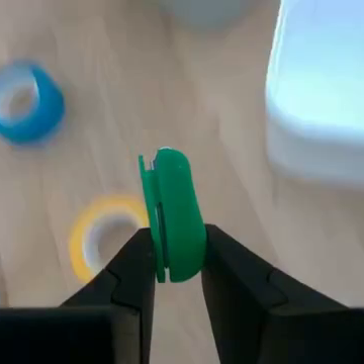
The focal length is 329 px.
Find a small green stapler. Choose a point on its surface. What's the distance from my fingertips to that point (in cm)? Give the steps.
Where the fingertips would meet: pixel (176, 240), depth: about 10.9 cm
Small green stapler: pixel (171, 227), depth: about 9.1 cm
Forward = object depth - fingertip depth = 9.1 - 10.9 = -1.8 cm
Right of the fingertips: about -0.3 cm
Down from the fingertips: about -0.6 cm
Straight-line distance = sqrt(forward^2 + right^2 + down^2) = sqrt((-1.8)^2 + (-0.3)^2 + (-0.6)^2) = 1.9 cm
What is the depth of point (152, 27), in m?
0.273
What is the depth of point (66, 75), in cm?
28.1
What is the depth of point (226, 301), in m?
0.077
